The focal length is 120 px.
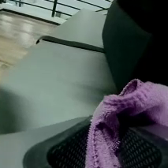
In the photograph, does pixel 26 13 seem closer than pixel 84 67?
No

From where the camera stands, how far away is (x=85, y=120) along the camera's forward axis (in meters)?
0.105

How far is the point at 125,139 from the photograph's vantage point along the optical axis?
9.1cm

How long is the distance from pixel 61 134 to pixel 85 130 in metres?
0.023

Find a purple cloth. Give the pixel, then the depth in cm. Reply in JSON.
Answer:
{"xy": [115, 152], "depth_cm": 9.9}

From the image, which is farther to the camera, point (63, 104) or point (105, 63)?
point (105, 63)

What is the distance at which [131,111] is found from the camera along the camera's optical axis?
8.9cm

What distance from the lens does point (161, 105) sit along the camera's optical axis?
0.279 feet

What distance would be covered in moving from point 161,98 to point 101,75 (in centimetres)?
17.6

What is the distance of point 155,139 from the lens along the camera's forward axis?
0.065 m

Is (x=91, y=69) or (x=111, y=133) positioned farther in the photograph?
(x=91, y=69)

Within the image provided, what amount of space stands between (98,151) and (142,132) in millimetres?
41

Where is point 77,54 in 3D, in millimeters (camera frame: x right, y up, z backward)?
(-17, 74, -295)

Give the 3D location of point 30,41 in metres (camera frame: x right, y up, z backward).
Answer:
(-0.803, 0.590, -1.639)

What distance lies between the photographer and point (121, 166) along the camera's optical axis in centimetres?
9.5

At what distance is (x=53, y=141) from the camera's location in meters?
0.074

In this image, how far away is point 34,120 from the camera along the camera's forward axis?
0.534 feet

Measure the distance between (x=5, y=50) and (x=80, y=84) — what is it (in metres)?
1.555
